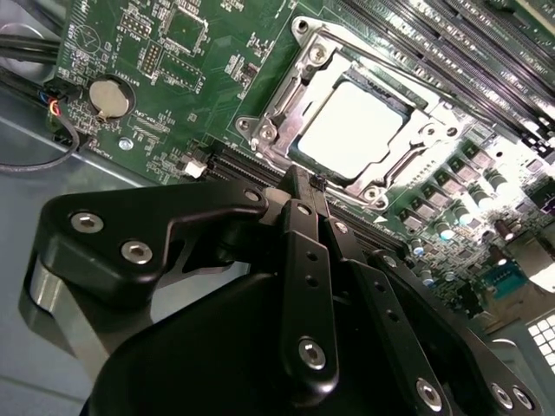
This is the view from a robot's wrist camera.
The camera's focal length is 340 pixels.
Input: How far does the spot at [307, 249] lie from the point of view of this shot?
A. 95 mm B. 48 mm
Output: A
Input: Along the viewing direction, how far away is the spot at [75, 172]?
A. 369 mm B. 519 mm C. 262 mm D. 186 mm
Output: D
Input: Find the depth of the spot at [444, 28].
A. 245 mm B. 404 mm C. 149 mm D. 90 mm
Output: C
Input: If I'm looking through this camera, how far away is the spot at [513, 291]?
A. 228 mm B. 406 mm
Output: A
Input: Distance of the spot at [340, 116] from the lens?
A. 116 mm B. 169 mm C. 55 mm D. 80 mm
Output: B
Input: Find the depth of the spot at [411, 97].
A. 169 mm B. 106 mm
Output: A
Input: How far from the spot at [274, 16] is the spot at [307, 249]?
A. 162 mm B. 113 mm
Output: B
Input: Tell me how far into the scene the spot at [274, 16] sits, measured from the camera.
A. 76 mm B. 153 mm C. 309 mm
Output: B
